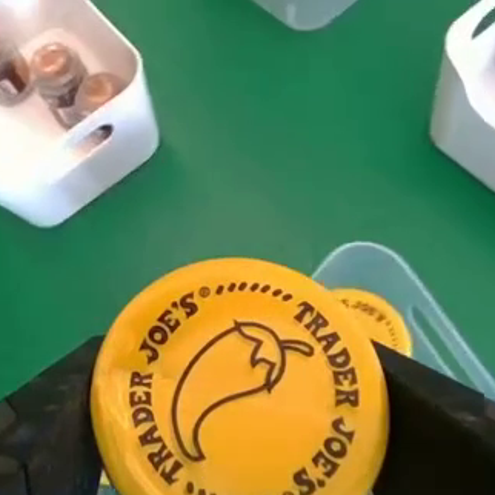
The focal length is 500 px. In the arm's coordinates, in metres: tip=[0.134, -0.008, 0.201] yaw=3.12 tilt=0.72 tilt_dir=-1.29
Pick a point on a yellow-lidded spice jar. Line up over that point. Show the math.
Yellow-lidded spice jar: pixel (239, 400)
Where the gripper would land: (235, 359)
Gap right in the picture ≈ 0.004 m
Gap up in the picture ≈ -0.011 m
Picture right, in the arm's axes = (cos(yaw), sin(yaw)) = (cos(3.12), sin(3.12)) = (-1.000, 0.022)
Picture up, in the arm's axes = (-sin(yaw), cos(yaw)) = (-0.022, -1.000)
Move = gap right × picture right + gap up × picture up = 0.004 × (-1.000, 0.022) + (-0.011) × (-0.022, -1.000) = (-0.004, 0.011) m
Target = tip + move = (0.134, -0.008) + (-0.004, 0.011) = (0.130, 0.003) m
Length of the move = √((-0.004)² + 0.011²) = 0.012 m
Lined up before moving (within 0.02 m)? 0.012 < 0.02, so yes
